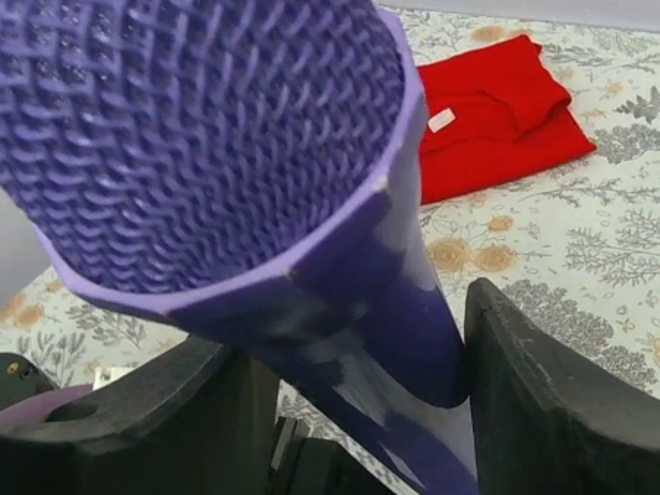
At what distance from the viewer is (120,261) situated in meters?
0.07

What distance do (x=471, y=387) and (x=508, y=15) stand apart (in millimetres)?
740

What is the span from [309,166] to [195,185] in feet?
0.04

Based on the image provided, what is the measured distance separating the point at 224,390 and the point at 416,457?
0.06m

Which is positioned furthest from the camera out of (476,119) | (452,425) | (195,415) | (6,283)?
(6,283)

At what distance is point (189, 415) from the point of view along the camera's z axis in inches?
3.15

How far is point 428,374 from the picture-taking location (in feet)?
0.37

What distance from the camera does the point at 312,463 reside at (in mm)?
208

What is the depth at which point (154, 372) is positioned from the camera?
94 mm

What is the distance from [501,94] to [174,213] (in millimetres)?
585

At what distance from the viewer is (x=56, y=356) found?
1.871 ft

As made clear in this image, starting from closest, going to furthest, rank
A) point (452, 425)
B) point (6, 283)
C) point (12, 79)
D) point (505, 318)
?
point (12, 79) → point (505, 318) → point (452, 425) → point (6, 283)

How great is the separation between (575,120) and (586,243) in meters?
0.15

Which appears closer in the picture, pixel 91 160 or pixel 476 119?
pixel 91 160

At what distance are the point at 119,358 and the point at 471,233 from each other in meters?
0.31

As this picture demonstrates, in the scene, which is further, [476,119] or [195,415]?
[476,119]

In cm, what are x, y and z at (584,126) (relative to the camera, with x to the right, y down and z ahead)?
(23.9, -11.3, 57.5)

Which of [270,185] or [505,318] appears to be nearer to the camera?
[270,185]

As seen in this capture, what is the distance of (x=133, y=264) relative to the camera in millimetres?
69

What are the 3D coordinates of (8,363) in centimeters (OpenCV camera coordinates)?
(-11.1, 4.0, 22.8)

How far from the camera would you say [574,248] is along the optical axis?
48.3cm

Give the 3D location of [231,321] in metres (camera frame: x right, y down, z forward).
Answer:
(-0.011, 0.009, 0.075)

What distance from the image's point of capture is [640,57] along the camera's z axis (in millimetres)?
622
